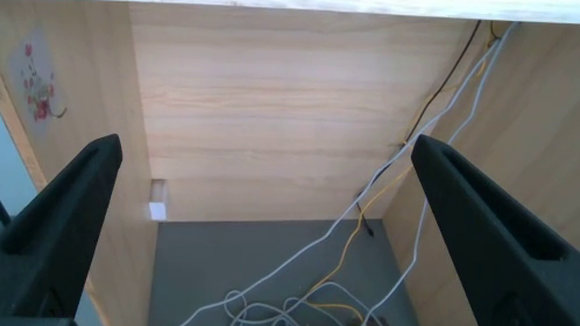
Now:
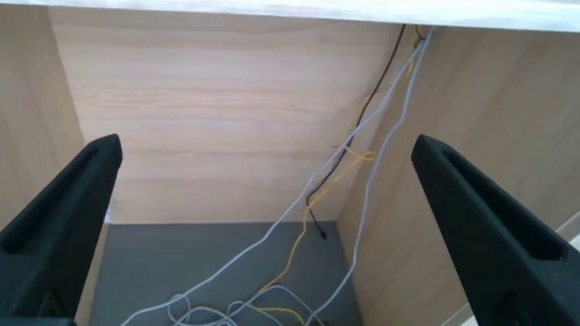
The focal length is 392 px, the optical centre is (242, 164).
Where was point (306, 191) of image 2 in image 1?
[359, 189]
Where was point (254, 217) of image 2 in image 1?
[304, 215]
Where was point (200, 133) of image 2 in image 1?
[262, 131]
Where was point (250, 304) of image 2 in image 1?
[306, 300]
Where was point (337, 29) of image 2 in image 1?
[409, 28]
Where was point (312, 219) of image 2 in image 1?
[361, 217]
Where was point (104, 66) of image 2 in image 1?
[176, 66]
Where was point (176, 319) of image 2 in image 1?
[234, 315]
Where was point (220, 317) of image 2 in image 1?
[277, 313]
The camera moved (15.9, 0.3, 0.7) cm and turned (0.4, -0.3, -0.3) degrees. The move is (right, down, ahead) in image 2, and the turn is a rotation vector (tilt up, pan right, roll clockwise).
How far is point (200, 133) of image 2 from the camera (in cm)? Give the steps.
In image 1: (262, 131)
Lens distortion: small
Corrected for the turn = (262, 131) rotated by (-0.4, 0.3, 0.3) degrees = (264, 134)
Shift in x = 264 - 200 = 64 px
Pixels from centre = 264 - 242 = 22 px
Depth = (focal length * move right - pixels from centre * move ahead) / shift = (392 * 15.9 - 22 * 0.7) / 64 = (6232.8 - 15.4) / 64 = 6217.4 / 64 = 97.1 cm
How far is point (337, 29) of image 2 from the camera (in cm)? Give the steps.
In image 1: (409, 28)
Lens distortion: small
Corrected for the turn = (409, 28) rotated by (-0.4, 0.3, 0.3) degrees = (412, 32)
Shift in x = 412 - 337 = 75 px
Pixels from centre = 412 - 242 = 170 px
Depth = (focal length * move right - pixels from centre * move ahead) / shift = (392 * 15.9 - 170 * 0.7) / 75 = (6232.8 - 119) / 75 = 6113.8 / 75 = 81.5 cm
